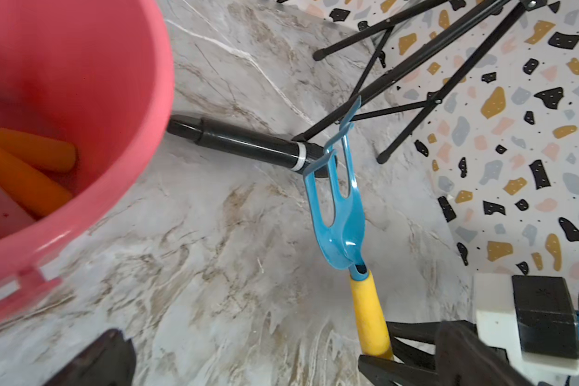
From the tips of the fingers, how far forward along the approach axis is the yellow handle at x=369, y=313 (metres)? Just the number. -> 0.094
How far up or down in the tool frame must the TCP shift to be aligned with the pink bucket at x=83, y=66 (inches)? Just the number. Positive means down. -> -1.9
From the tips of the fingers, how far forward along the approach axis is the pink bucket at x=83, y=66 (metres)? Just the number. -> 0.153
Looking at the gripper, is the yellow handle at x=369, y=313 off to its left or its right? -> right
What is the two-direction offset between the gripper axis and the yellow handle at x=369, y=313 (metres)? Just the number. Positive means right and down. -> (0.061, 0.103)
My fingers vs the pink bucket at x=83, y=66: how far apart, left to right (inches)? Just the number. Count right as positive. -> -5.3
